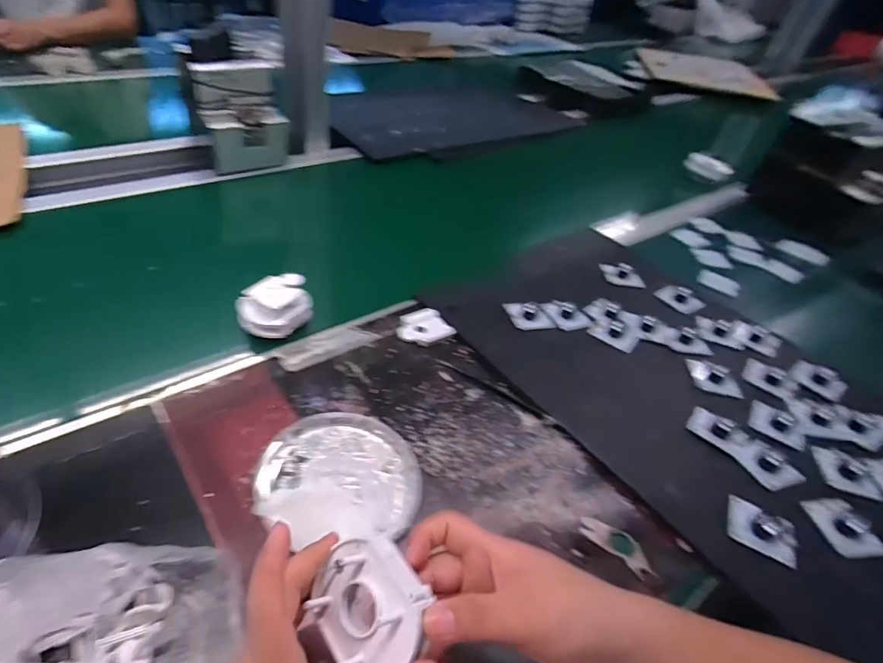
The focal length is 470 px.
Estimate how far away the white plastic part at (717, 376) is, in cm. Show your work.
Opposite edges: (687, 369), (740, 389)
Real size ≈ 6.1 cm
Apparent size = √((740 − 687)² + (389 − 369)²) = 57 px
Depth = focal length × real size ÷ apparent size = 470 × 6.1 ÷ 57 = 50.3 cm
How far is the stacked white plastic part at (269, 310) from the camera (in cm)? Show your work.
Opposite edges: (235, 306), (313, 306)
Real size ≈ 8.5 cm
Apparent size = 313 − 235 = 78 px
Depth = focal length × real size ÷ apparent size = 470 × 8.5 ÷ 78 = 51.2 cm
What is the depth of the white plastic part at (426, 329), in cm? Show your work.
Opposite edges: (398, 337), (445, 321)
Real size ≈ 5.7 cm
Apparent size = √((445 − 398)² + (337 − 321)²) = 50 px
Depth = focal length × real size ÷ apparent size = 470 × 5.7 ÷ 50 = 53.6 cm
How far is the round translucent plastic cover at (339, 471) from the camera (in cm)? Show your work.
Opposite edges: (253, 480), (422, 480)
Real size ≈ 14.0 cm
Apparent size = 422 − 253 = 169 px
Depth = focal length × real size ÷ apparent size = 470 × 14.0 ÷ 169 = 38.9 cm
